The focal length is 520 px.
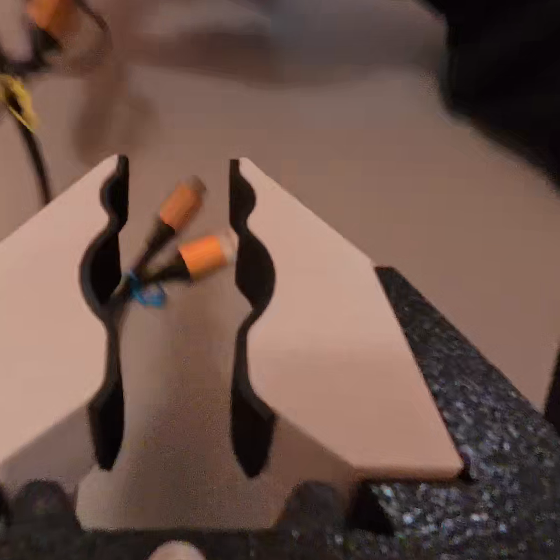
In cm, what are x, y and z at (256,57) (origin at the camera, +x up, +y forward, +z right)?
(11.7, 26.2, -1.4)

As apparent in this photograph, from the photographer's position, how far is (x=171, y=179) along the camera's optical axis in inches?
9.27

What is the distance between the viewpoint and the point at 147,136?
0.777ft

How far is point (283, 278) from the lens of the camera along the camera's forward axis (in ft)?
0.313

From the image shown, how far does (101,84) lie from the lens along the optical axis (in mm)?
236

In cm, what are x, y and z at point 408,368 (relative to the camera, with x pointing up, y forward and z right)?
(-1.2, 8.3, 1.7)

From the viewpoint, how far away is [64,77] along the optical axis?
0.231 m

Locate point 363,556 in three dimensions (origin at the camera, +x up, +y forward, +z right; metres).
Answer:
(-0.027, 0.058, 0.007)

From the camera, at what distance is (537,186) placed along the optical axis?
288 millimetres

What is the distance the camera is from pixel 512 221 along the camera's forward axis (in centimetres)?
27.8

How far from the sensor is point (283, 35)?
0.884 ft

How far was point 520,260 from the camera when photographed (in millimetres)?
273
